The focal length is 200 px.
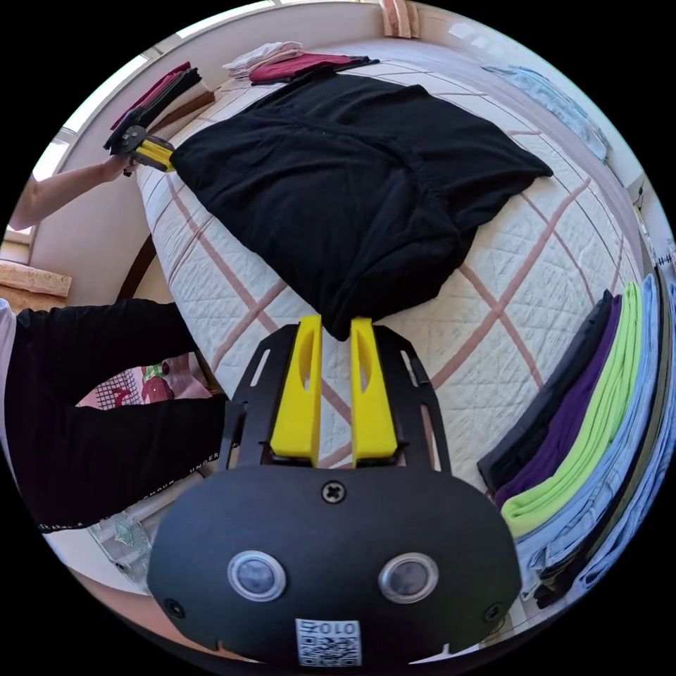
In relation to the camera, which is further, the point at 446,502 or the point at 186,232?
the point at 186,232

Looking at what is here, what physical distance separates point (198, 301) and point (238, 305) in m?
0.07

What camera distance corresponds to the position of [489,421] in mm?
159

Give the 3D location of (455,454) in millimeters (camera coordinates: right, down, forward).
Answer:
(121, 112, 163)

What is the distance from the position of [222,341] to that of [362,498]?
22.9 cm

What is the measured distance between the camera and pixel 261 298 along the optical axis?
0.20 metres

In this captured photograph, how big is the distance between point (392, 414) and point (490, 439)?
18.2 cm

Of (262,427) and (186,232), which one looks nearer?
(262,427)

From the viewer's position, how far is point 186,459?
270 mm

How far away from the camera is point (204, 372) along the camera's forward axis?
80.9 centimetres

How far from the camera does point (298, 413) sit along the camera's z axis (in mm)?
72

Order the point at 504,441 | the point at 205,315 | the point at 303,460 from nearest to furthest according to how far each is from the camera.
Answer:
1. the point at 303,460
2. the point at 504,441
3. the point at 205,315

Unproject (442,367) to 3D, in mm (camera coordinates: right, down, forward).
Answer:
(97, 21, 167)

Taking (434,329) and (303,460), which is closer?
(303,460)

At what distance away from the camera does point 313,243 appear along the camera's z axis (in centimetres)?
16.5

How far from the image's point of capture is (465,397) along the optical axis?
0.16 metres

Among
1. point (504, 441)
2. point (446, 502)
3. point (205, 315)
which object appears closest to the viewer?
point (446, 502)

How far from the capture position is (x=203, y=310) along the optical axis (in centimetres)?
21.8

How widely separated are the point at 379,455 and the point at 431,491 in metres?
0.02

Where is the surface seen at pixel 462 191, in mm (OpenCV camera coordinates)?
(131, -162, 143)

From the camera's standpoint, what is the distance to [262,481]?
46mm

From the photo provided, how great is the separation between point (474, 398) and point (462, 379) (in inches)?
0.94
